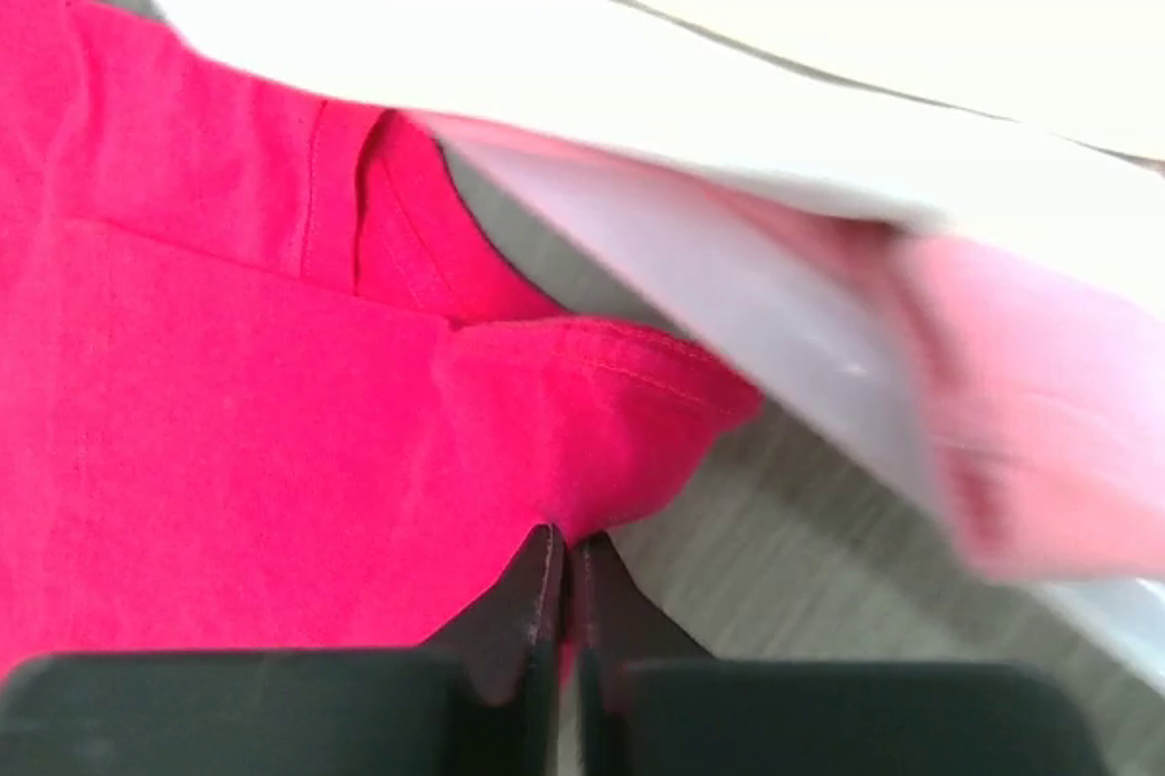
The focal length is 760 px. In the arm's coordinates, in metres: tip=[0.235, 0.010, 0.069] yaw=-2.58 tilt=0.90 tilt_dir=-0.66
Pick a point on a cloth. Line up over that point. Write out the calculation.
Cloth: at (276, 413)
Spot straight below the gripper: (660, 520)
Error right in the image ~ -0.126 m
Error up in the image ~ 0.029 m
Image right, in the arm's axes = (cos(yaw), sin(yaw)) = (cos(-2.58), sin(-2.58)) = (-0.846, -0.533)
Image up, in the arm's axes = (-sin(yaw), cos(yaw)) = (0.533, -0.846)
Move = error right * image right + error up * image up = -0.126 * (-0.846, -0.533) + 0.029 * (0.533, -0.846) = (0.122, 0.043) m
Target = tip + move = (0.235, 0.010) + (0.122, 0.043) = (0.357, 0.053) m
Distance to move = sqrt(0.122**2 + 0.043**2) = 0.129 m
Lined up before moving (within 0.02 m)? 0.129 >= 0.02, so no
